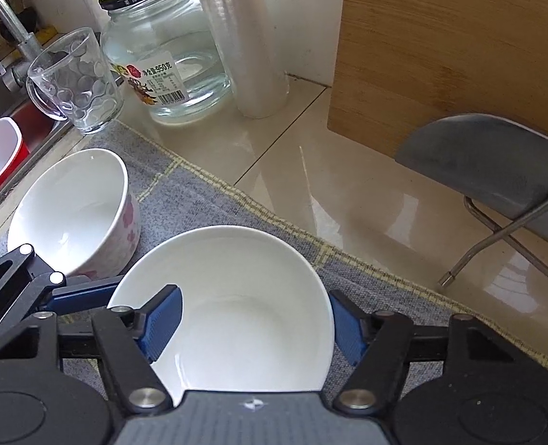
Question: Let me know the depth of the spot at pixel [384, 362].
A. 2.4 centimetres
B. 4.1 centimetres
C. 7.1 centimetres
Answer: C

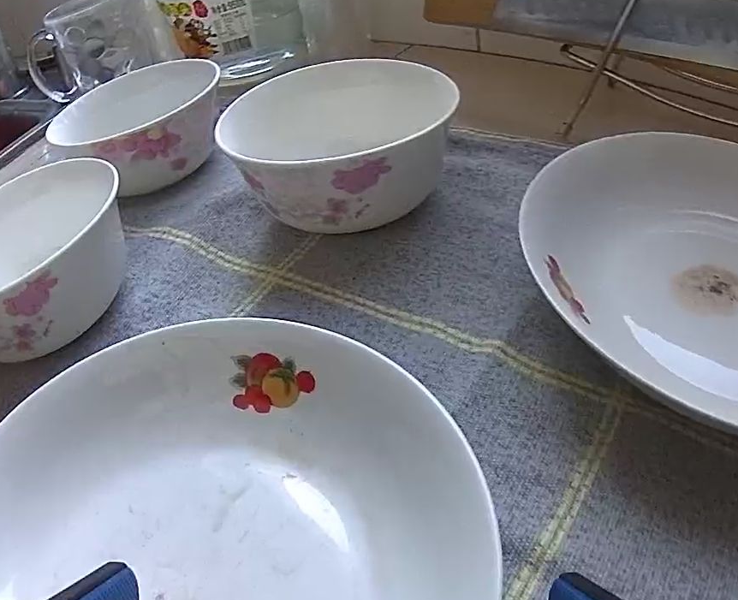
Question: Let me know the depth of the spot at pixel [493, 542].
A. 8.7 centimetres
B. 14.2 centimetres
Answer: B

